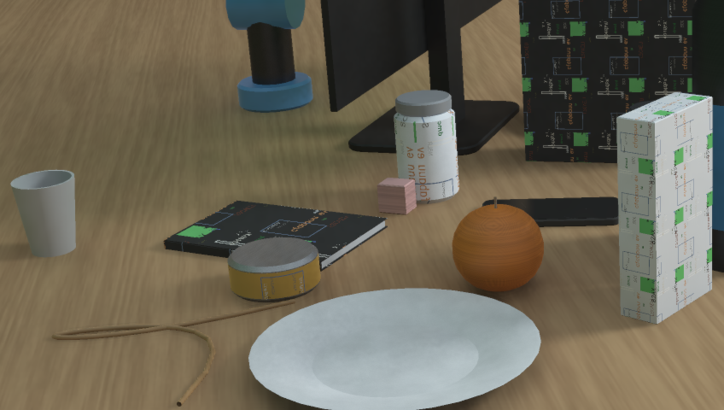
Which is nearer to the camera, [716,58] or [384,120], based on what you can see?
[716,58]

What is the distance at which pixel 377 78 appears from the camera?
155.9cm

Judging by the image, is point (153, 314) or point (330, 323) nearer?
point (330, 323)

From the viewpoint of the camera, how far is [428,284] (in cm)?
126.7

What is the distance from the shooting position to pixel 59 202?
1.401 meters

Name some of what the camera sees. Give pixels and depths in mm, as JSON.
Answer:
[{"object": "block", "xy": [396, 196], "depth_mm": 1453}, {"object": "book", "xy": [276, 222], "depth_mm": 1437}]

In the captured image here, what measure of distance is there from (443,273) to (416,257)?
5.3 cm

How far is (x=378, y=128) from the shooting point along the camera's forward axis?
1751mm

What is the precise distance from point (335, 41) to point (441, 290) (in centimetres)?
35.9

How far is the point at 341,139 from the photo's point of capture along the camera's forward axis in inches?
69.00

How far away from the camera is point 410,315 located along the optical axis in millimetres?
1183

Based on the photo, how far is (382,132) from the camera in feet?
5.679

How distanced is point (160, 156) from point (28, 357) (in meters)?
0.595

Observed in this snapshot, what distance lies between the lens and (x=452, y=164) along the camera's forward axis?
1.479 metres

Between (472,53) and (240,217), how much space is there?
2.636 ft

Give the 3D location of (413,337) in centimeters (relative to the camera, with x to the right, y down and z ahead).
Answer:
(4.3, 11.1, 114.8)

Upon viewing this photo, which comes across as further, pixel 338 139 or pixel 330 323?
pixel 338 139

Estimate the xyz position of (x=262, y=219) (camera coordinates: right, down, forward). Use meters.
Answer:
(-0.105, 0.016, 1.448)
